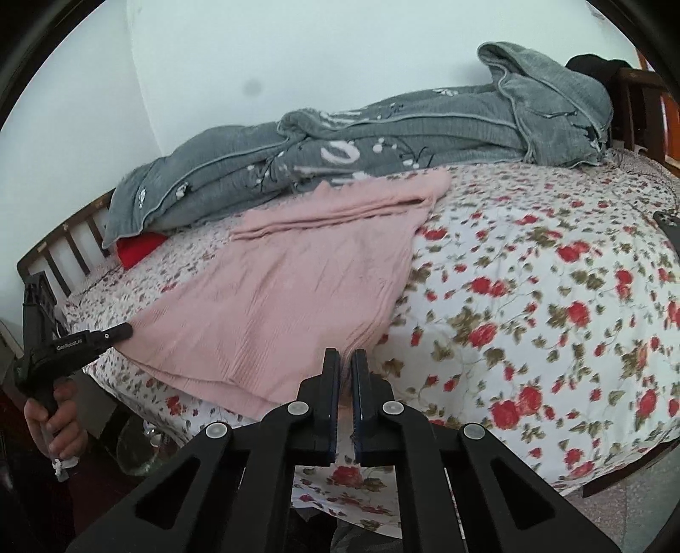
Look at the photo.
Pixel x=244, y=232 lies at roughly 44.9 centimetres from the camera.
The camera sees pixel x=283, y=325 at a depth of 22.4 centimetres.
In the comparison between pixel x=295, y=183 and pixel x=445, y=438, the closer to the camera is pixel x=445, y=438.
The depth of pixel x=459, y=98 is 48.1 centimetres.
Measured from the camera, pixel x=388, y=440 is 7.0 centimetres away.
The segment joining pixel x=244, y=232 and pixel x=445, y=438 has a length of 46.4 centimetres.
